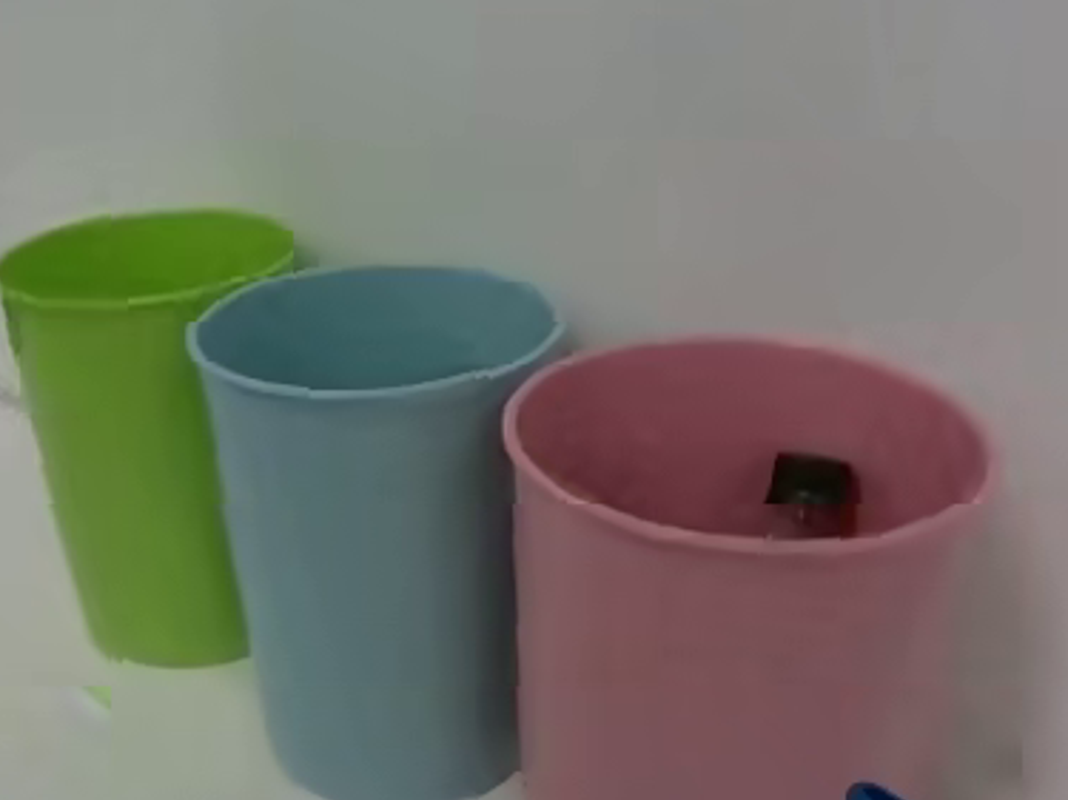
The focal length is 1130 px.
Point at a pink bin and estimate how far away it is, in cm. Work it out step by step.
Pixel: (693, 727)
Opposite edges: (522, 686), (948, 667)
Apparent size = √((948 - 522)² + (686 - 667)²) = 426 px
Physical size ≈ 15.0 cm
Depth = focal length · physical size / apparent size = 1130 · 15.0 / 426 = 39.8 cm
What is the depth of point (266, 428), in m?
0.44
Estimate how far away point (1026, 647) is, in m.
0.45
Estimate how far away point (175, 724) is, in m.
0.59
